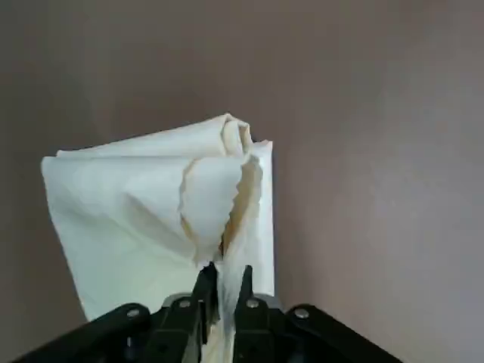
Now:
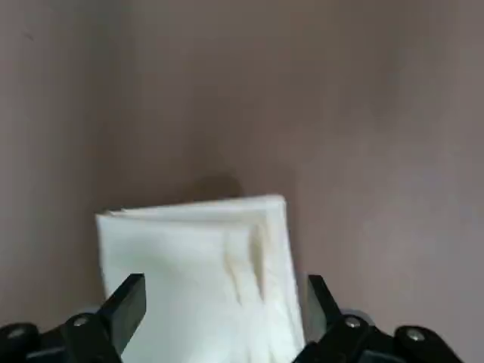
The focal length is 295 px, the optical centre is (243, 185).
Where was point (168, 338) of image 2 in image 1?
hidden
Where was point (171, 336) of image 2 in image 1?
hidden
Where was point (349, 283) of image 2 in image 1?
[353, 247]
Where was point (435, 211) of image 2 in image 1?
[463, 156]
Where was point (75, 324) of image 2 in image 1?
on the gripper
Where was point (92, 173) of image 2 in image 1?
out of view
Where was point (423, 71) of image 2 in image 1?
out of view
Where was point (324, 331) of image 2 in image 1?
on the gripper
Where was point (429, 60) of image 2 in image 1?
out of view
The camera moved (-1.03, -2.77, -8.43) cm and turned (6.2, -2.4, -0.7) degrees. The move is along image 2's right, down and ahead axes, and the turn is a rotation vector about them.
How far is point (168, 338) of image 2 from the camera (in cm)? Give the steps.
Same point in image 1: hidden, so can't triangulate
Depth ≈ 32.1 cm
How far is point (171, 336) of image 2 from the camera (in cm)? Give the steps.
Same point in image 1: hidden, so can't triangulate
Depth ≈ 32.2 cm
